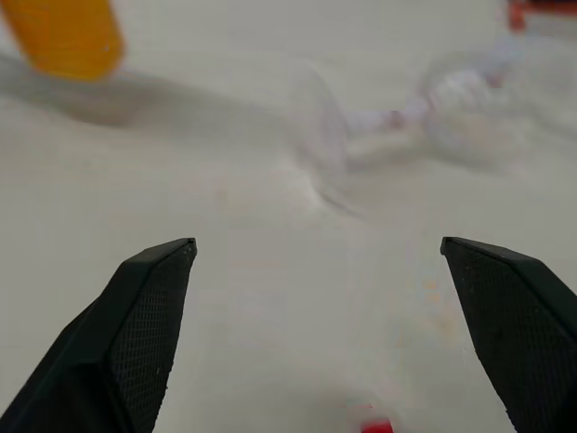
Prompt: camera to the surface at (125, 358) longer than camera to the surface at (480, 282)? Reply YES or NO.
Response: NO.

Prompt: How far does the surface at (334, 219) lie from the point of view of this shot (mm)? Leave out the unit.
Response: 233

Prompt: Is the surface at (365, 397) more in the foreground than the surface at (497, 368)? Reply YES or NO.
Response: NO.

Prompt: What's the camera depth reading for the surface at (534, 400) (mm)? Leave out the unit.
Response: 67

